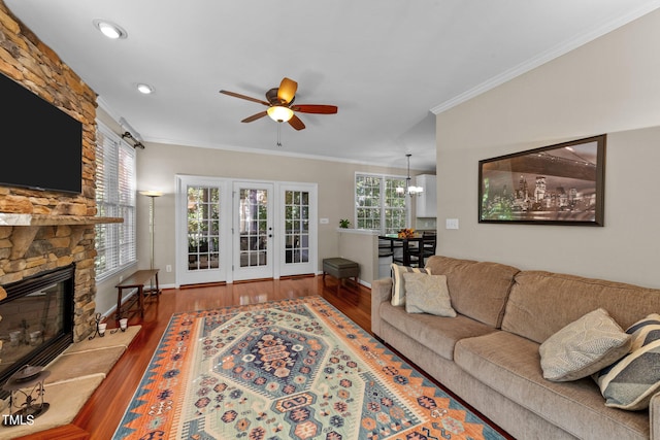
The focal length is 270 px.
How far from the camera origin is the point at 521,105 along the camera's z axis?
2404mm

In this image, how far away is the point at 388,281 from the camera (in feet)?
8.82

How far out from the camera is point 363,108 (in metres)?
3.34

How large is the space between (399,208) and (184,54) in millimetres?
5517

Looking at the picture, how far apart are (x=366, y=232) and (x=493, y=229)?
2330 mm

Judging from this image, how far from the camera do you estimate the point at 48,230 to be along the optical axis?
219 centimetres

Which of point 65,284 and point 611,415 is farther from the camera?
point 65,284

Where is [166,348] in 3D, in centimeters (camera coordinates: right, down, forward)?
(-156, 123, 254)

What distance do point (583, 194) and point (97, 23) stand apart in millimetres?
3765

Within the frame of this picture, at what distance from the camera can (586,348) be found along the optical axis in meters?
1.30

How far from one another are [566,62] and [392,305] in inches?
97.0

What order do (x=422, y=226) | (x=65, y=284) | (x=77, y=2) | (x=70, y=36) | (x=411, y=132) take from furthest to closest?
(x=422, y=226)
(x=411, y=132)
(x=65, y=284)
(x=70, y=36)
(x=77, y=2)

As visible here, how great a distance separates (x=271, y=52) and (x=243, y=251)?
148 inches

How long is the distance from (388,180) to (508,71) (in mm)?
4179

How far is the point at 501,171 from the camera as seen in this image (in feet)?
8.36

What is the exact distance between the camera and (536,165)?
7.53 feet

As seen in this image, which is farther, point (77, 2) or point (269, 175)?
point (269, 175)

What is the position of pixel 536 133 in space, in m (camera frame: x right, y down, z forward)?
(1.79, -0.75, 2.30)

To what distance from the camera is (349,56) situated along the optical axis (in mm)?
2250

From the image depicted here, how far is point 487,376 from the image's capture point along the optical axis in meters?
1.57

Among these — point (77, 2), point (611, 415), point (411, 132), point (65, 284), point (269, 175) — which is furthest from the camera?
point (269, 175)

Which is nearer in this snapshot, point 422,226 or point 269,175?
point 269,175

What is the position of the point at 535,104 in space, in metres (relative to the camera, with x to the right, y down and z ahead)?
(1.78, -1.00, 2.30)
